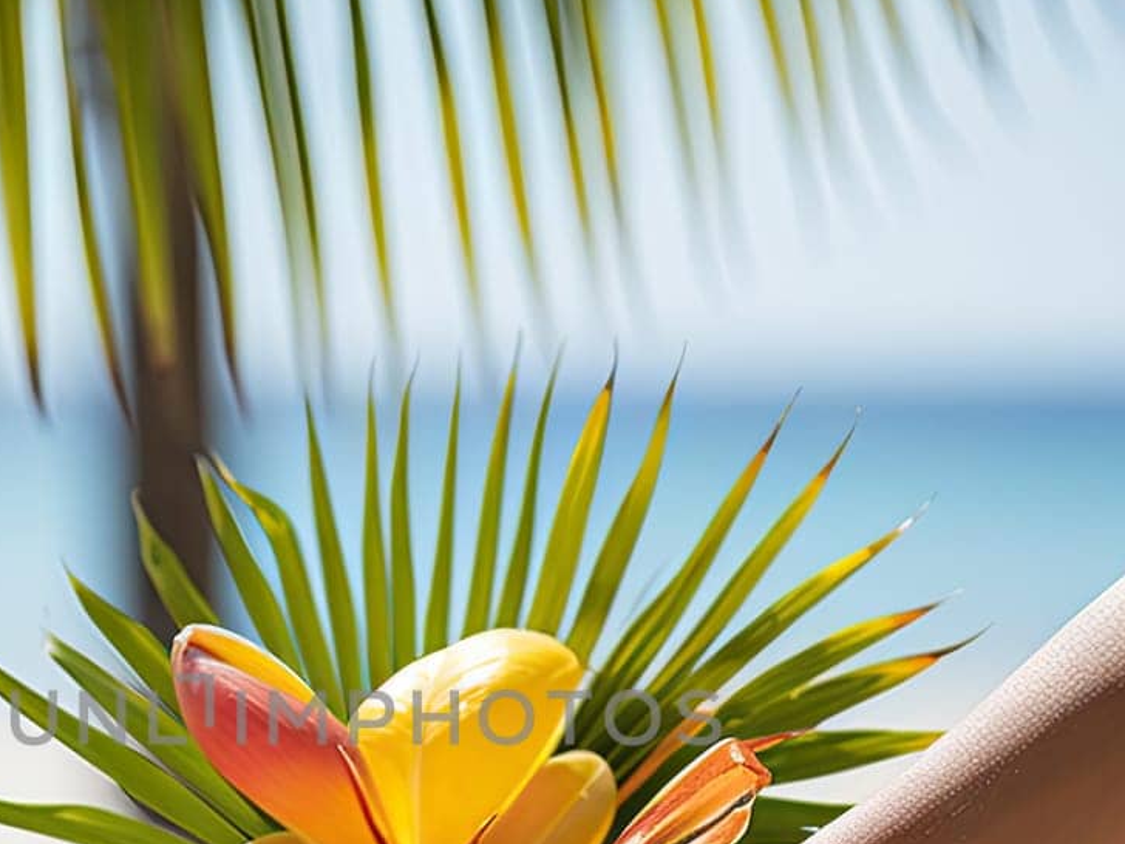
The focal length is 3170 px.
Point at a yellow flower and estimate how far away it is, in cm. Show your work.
Position in the image: (401, 759)
Endpoints: (193, 735), (614, 784)
Size in the image = sqrt((614 - 193)^2 + (784 - 735)^2) = 424 px
Physical size ≈ 12.1 cm
Depth = focal length * physical size / size in the image = 3170 * 12.1 / 424 = 90.5 cm
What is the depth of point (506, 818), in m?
0.916
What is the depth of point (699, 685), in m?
1.020
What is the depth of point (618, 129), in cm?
105.8
